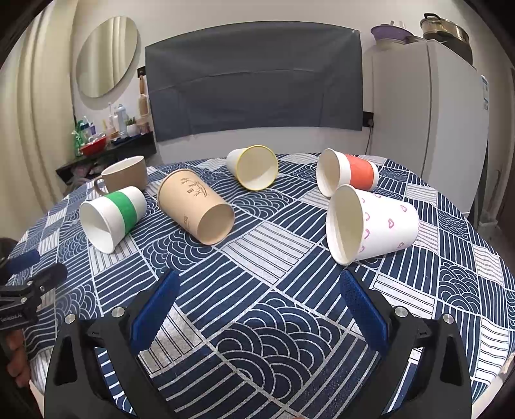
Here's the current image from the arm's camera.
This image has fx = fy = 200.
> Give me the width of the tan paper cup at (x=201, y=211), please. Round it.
My estimate is 5 cm.
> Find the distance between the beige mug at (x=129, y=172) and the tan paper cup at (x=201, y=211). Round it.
About 23 cm apart.
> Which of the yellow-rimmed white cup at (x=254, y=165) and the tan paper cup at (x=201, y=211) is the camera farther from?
I think the yellow-rimmed white cup.
